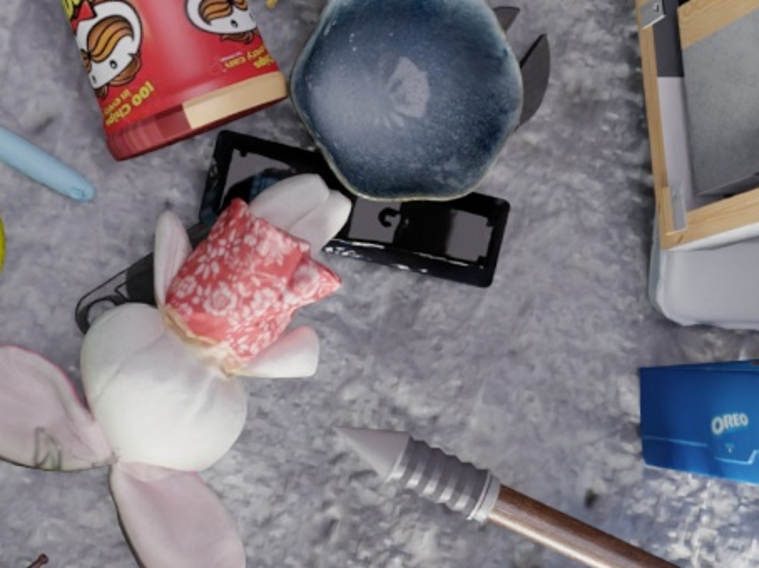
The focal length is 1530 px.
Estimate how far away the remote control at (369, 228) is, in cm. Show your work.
Edges: (206, 175), (503, 242)
Real size across the view ≈ 14.5 cm
Apparent size = √((503 − 206)² + (242 − 175)²) = 304 px
Distance from the camera = focal length × real size ÷ apparent size = 1530 × 14.5 ÷ 304 = 73.0 cm
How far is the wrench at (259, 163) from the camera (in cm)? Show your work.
Edges: (80, 330), (548, 38)
Real size across the view ≈ 26.8 cm
Apparent size = √((548 − 80)² + (330 − 38)²) = 552 px
Distance from the camera = focal length × real size ÷ apparent size = 1530 × 26.8 ÷ 552 = 74.3 cm
